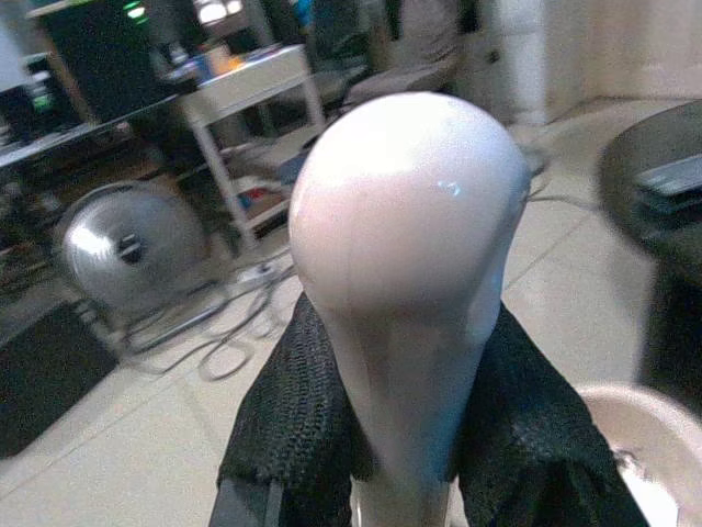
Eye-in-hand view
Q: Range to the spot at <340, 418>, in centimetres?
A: about 6.1 cm
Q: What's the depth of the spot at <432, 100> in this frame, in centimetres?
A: about 6.7 cm
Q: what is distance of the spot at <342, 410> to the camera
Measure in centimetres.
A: about 6.2 cm
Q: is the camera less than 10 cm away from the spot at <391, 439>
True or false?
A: true
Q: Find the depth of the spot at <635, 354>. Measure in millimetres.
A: about 920 mm
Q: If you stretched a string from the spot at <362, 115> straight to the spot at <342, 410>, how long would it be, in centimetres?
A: about 4.3 cm
